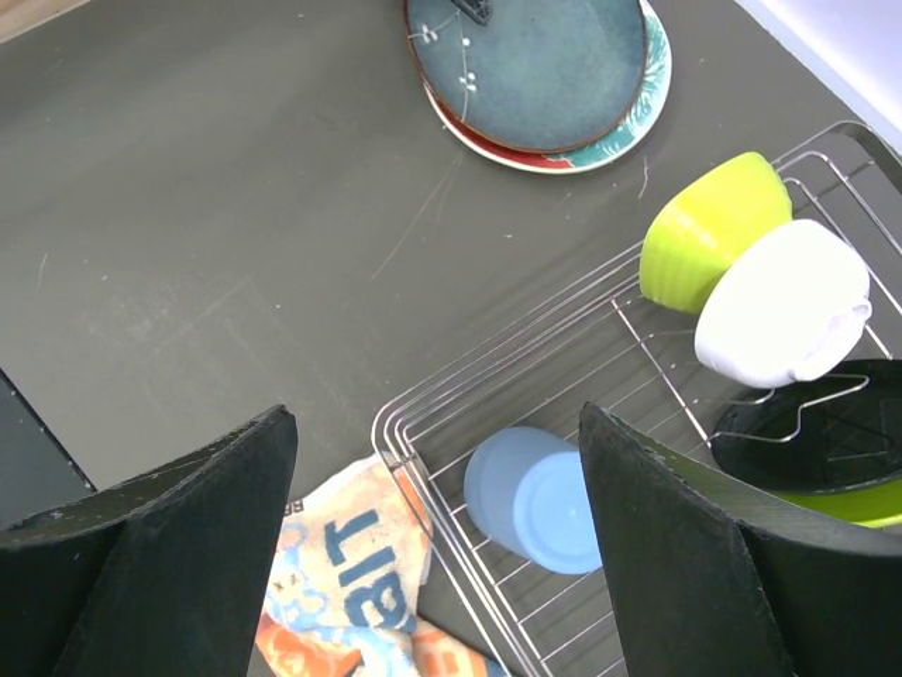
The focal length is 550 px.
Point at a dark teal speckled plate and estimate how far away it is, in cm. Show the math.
Position in the image: (546, 78)
Edge pixels: (423, 76), (641, 76)
Size in pixels = 641 - 423 = 218 px
Real size ≈ 18.9 cm
Distance from the camera = focal length × real size / size in pixels = 550 × 18.9 / 218 = 47.7 cm
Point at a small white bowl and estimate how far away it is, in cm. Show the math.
Position in the image: (784, 316)
Edge pixels: (737, 380), (841, 240)
Size in pixels = √((841 - 737)² + (380 - 240)²) = 174 px
Real size ≈ 10.0 cm
Distance from the camera = focal length × real size / size in pixels = 550 × 10.0 / 174 = 31.6 cm
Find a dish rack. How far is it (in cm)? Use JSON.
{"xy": [596, 344], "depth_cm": 45.2}
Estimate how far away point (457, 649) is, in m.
0.39
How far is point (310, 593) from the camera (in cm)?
36.3
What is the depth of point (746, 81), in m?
0.51
